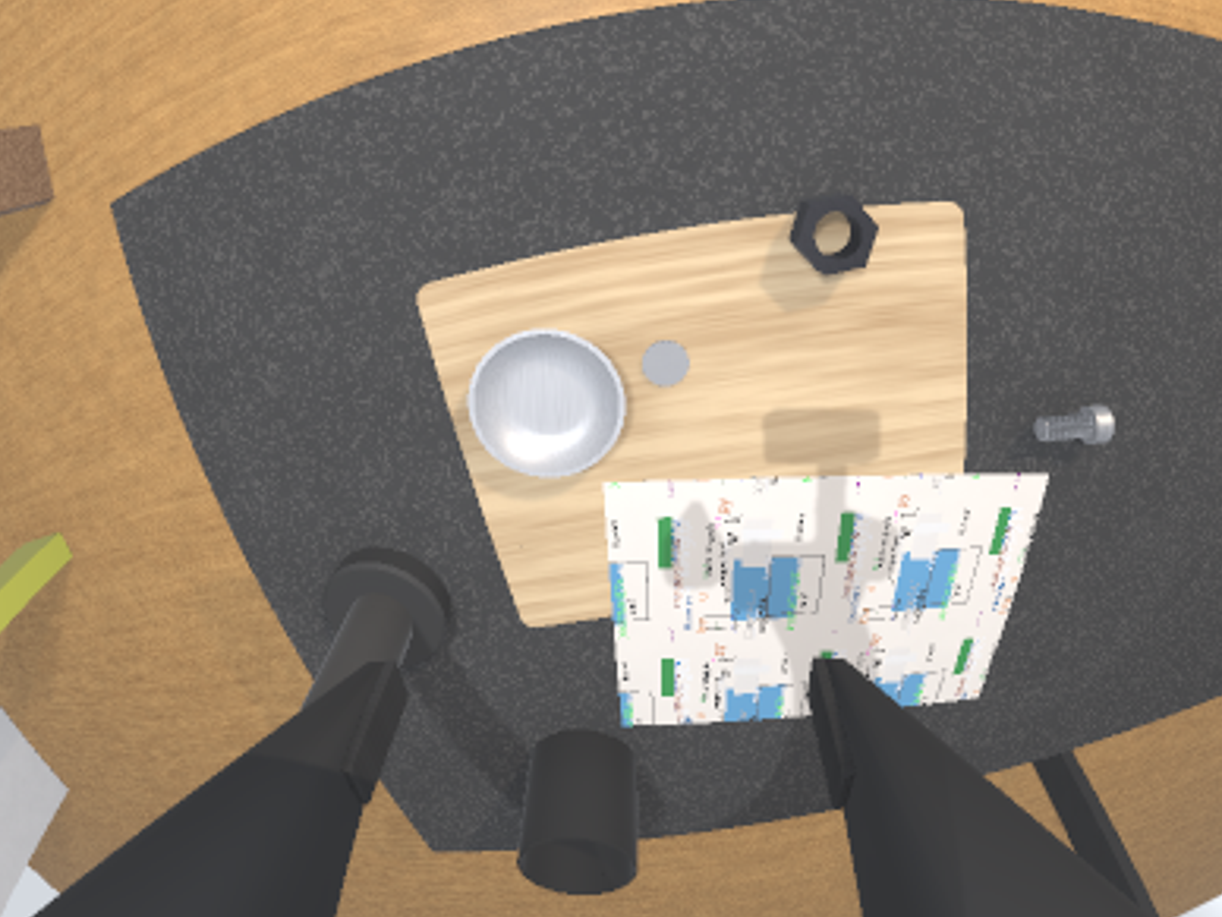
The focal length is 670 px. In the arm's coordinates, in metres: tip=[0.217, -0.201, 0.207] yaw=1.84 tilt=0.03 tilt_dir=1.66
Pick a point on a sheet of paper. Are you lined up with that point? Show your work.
Sheet of paper: pixel (810, 584)
Where the gripper would land: (627, 287)
Offset right in the image ≈ 0.113 m
Offset up in the image ≈ -0.196 m
Image right, in the arm's axes = (cos(yaw), sin(yaw)) = (cos(1.84), sin(1.84)) = (-0.266, 0.964)
Image up, in the arm's axes = (-sin(yaw), cos(yaw)) = (-0.964, -0.266)
Move = offset right * image right + offset up * image up = 0.113 * (-0.266, 0.964) + (-0.196) * (-0.964, -0.266) = (0.159, 0.161) m
New position = tip + move = (0.217, -0.201) + (0.159, 0.161) = (0.376, -0.040) m
Length of the move = sqrt(0.159^2 + 0.161^2) = 0.226 m
Lined up (within 0.02 m)? 0.226 >= 0.02, so no
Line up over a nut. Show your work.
Nut: pixel (855, 241)
Where the gripper would land: (627, 287)
Offset right in the image ≈ 0.118 m
Offset up in the image ≈ 0.028 m
Image right, in the arm's axes = (cos(yaw), sin(yaw)) = (cos(1.84), sin(1.84)) = (-0.266, 0.964)
Image up, in the arm's axes = (-sin(yaw), cos(yaw)) = (-0.964, -0.266)
Move = offset right * image right + offset up * image up = 0.118 * (-0.266, 0.964) + 0.028 * (-0.964, -0.266) = (-0.058, 0.106) m
New position = tip + move = (0.217, -0.201) + (-0.058, 0.106) = (0.159, -0.095) m
Length of the move = sqrt((-0.058)^2 + 0.106^2) = 0.121 m
Already lined up (within 0.02 m)? 0.121 >= 0.02, so no
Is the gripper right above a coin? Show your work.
Coin: pixel (666, 363)
Where the gripper would land: (627, 287)
Offset right in the image ≈ 0.019 m
Offset up in the image ≈ -0.043 m
Image right, in the arm's axes = (cos(yaw), sin(yaw)) = (cos(1.84), sin(1.84)) = (-0.266, 0.964)
Image up, in the arm's axes = (-sin(yaw), cos(yaw)) = (-0.964, -0.266)
Move = offset right * image right + offset up * image up = 0.019 * (-0.266, 0.964) + (-0.043) * (-0.964, -0.266) = (0.036, 0.030) m
New position = tip + move = (0.217, -0.201) + (0.036, 0.030) = (0.253, -0.171) m
Length of the move = sqrt(0.036^2 + 0.030^2) = 0.047 m
Lined up (within 0.02 m)? 0.047 >= 0.02, so no
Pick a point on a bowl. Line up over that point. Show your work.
Bowl: pixel (546, 401)
Where the gripper would land: (627, 287)
Offset right in the image ≈ -0.048 m
Offset up in the image ≈ -0.060 m
Image right, in the arm's axes = (cos(yaw), sin(yaw)) = (cos(1.84), sin(1.84)) = (-0.266, 0.964)
Image up, in the arm's axes = (-sin(yaw), cos(yaw)) = (-0.964, -0.266)
Move = offset right * image right + offset up * image up = -0.048 * (-0.266, 0.964) + (-0.060) * (-0.964, -0.266) = (0.071, -0.030) m
New position = tip + move = (0.217, -0.201) + (0.071, -0.030) = (0.288, -0.231) m
Length of the move = sqrt(0.071^2 + (-0.030)^2) = 0.077 m
Already lined up (within 0.02 m)? 0.077 >= 0.02, so no
